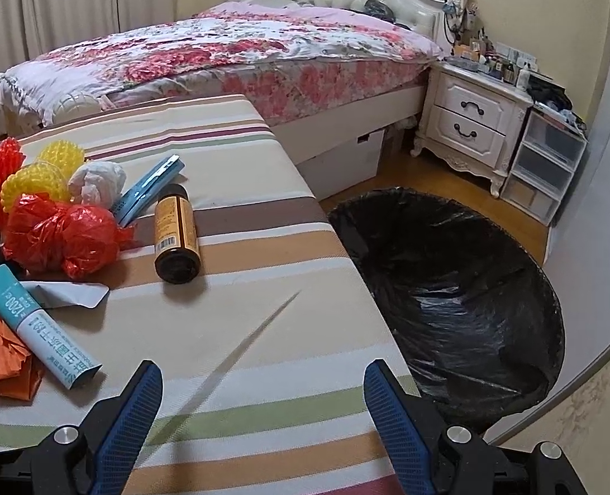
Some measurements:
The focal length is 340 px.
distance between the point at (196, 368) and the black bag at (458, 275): 0.369 m
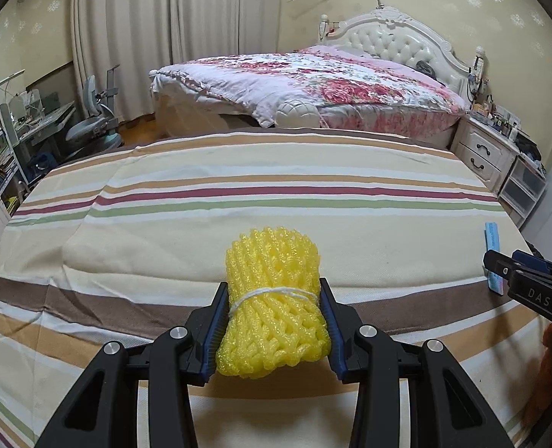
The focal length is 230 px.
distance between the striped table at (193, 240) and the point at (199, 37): 2.821 m
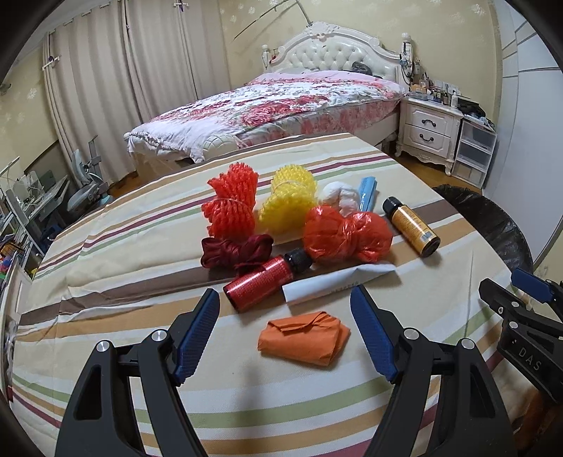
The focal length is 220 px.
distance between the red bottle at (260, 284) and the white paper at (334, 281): 0.055 m
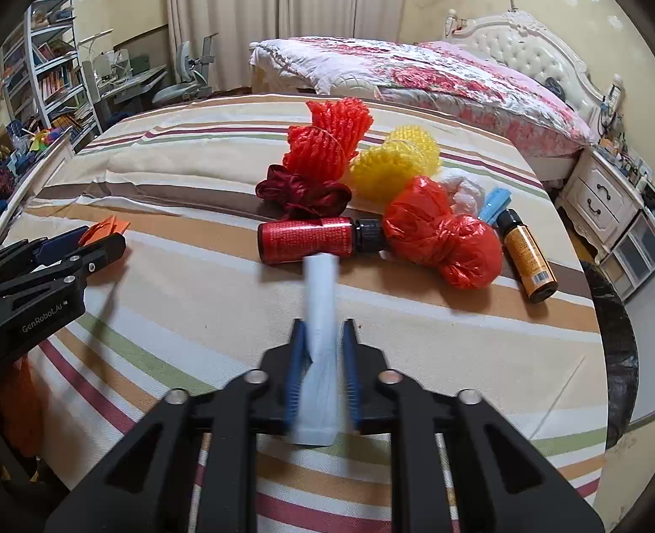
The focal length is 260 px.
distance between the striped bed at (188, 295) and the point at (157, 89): 2.556 m
